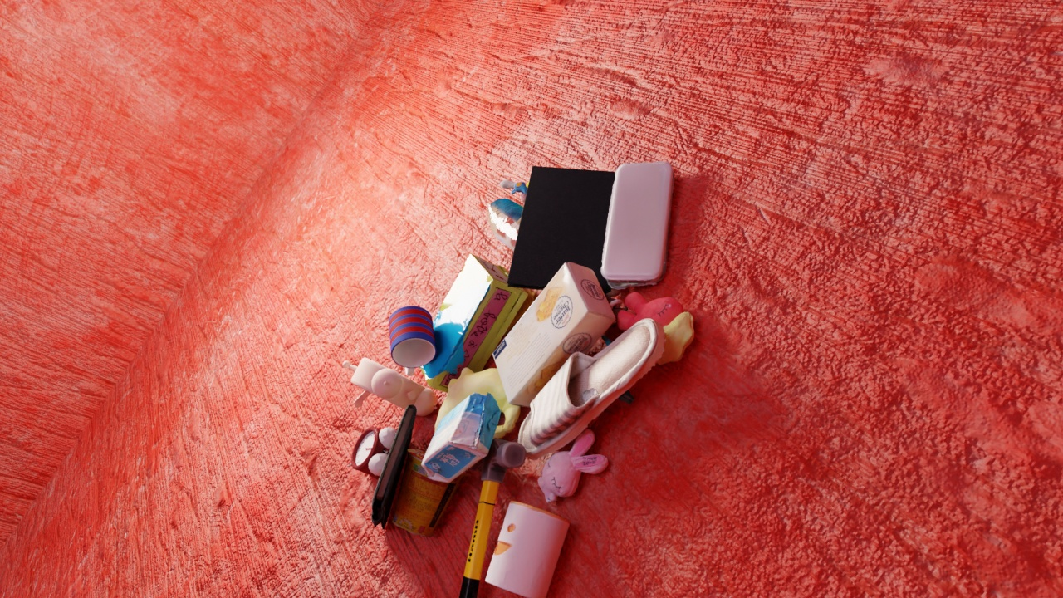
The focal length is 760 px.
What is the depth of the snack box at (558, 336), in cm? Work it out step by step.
Edges: (598, 281), (506, 396)
Physical span ≈ 21.8 cm
Span in the image = √((598 − 506)² + (396 − 281)²) = 147 px
Depth = focal length × physical span / span in the image = 760 × 21.8 / 147 = 112.7 cm
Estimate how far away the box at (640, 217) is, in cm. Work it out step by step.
Edges: (644, 162), (630, 286)
Physical span ≈ 18.7 cm
Span in the image = √((644 − 630)² + (286 − 162)²) = 125 px
Depth = focal length × physical span / span in the image = 760 × 18.7 / 125 = 113.7 cm
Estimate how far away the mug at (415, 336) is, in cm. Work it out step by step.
Edges: (406, 306), (412, 374)
Physical span ≈ 11.7 cm
Span in the image = √((412 − 406)² + (374 − 306)²) = 68 px
Depth = focal length × physical span / span in the image = 760 × 11.7 / 68 = 130.8 cm
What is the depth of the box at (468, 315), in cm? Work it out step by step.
Edges: (502, 268), (434, 389)
Physical span ≈ 23.6 cm
Span in the image = √((502 − 434)² + (389 − 268)²) = 139 px
Depth = focal length × physical span / span in the image = 760 × 23.6 / 139 = 129.0 cm
